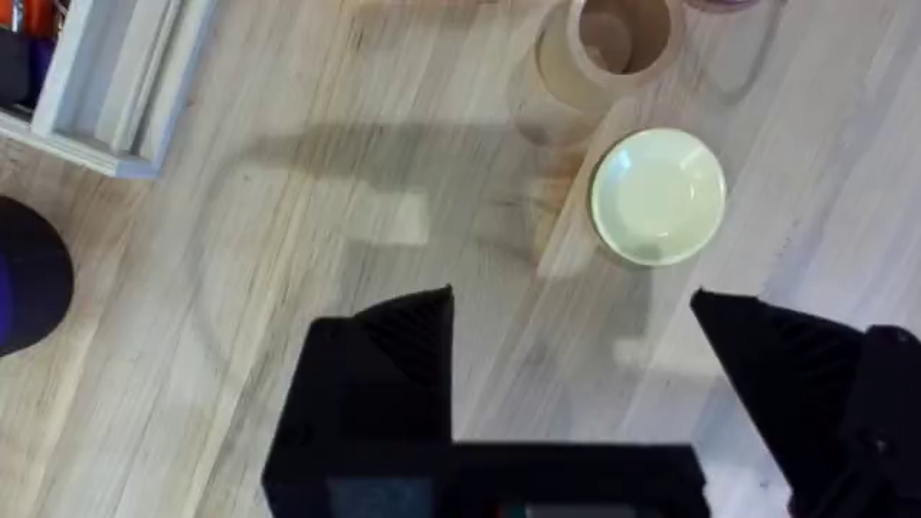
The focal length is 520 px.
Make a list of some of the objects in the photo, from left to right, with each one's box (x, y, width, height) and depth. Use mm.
- black cylindrical container: [0, 196, 75, 161], 275 mm
- white wooden tray: [0, 0, 216, 177], 283 mm
- beige cup: [535, 0, 149, 114], 300 mm
- pale green bowl: [590, 128, 135, 138], 313 mm

